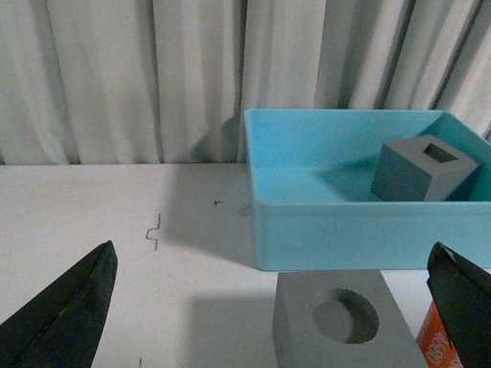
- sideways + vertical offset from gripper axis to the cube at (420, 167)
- 23.0 centimeters right; 17.0 centimeters down
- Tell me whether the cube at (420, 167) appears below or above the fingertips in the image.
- above
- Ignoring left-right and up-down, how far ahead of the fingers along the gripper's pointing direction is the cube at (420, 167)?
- 33.3 centimeters
